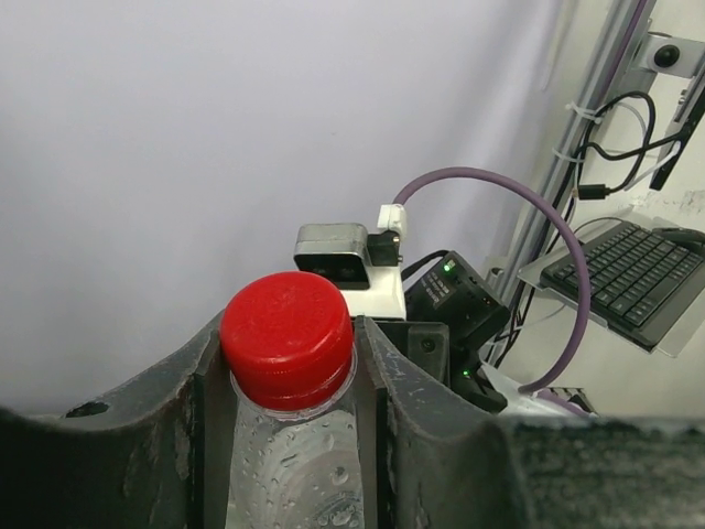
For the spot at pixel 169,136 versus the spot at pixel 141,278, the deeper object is the spot at pixel 141,278.
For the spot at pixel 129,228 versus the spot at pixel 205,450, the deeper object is the spot at pixel 129,228.
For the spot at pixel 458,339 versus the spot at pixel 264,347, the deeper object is the spot at pixel 458,339.
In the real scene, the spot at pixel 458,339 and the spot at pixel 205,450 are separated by 0.29 meters, point to point.
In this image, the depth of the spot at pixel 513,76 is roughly 0.62 meters.
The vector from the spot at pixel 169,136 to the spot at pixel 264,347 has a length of 0.53 meters.
